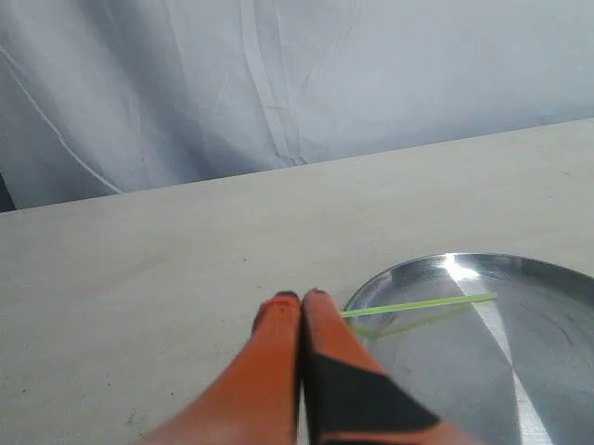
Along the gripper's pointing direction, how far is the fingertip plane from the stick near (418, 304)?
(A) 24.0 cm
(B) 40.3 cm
A
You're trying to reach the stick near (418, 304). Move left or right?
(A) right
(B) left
A
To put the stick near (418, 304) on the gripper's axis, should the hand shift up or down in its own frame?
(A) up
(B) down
B
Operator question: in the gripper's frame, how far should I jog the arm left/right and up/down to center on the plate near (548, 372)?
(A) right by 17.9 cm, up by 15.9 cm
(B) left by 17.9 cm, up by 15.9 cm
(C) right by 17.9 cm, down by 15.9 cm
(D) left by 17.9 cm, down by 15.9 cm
C
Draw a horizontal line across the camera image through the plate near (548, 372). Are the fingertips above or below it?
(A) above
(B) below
A
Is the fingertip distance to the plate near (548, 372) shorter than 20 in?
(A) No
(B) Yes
B
